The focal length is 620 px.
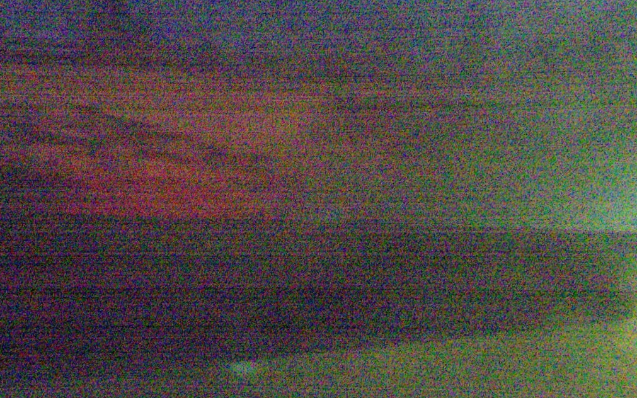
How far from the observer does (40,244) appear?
3.89 metres

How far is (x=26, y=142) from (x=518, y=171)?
30.6m

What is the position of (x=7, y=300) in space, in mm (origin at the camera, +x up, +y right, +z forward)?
(-526, -1678, 3129)

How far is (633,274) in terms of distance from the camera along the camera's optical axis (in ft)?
22.9

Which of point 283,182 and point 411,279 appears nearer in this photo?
point 411,279

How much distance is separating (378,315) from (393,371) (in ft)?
2.80

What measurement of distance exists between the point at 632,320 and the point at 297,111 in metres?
25.6

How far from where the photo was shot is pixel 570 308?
5.54 m

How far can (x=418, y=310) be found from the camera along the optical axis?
15.6 feet

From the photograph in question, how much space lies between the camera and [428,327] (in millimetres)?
4419

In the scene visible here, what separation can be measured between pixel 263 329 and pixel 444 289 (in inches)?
57.4

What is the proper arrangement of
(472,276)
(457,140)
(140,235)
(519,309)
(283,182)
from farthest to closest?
(457,140)
(283,182)
(472,276)
(519,309)
(140,235)

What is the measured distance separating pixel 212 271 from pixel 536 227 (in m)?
4.34

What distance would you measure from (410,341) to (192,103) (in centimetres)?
2645

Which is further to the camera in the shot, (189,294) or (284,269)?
(284,269)

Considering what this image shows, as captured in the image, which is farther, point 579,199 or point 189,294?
point 579,199

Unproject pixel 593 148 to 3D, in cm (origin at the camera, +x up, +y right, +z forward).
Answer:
(349, 1981, 5009)

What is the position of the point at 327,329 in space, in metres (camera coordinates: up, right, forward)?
(-0.95, 0.06, 4.74)

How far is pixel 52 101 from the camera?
2711cm

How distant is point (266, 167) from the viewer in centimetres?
3005

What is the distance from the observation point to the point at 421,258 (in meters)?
5.70

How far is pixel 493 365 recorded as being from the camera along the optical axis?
4.28 m

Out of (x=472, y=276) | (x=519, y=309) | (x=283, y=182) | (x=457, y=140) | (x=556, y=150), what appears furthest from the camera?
(x=556, y=150)
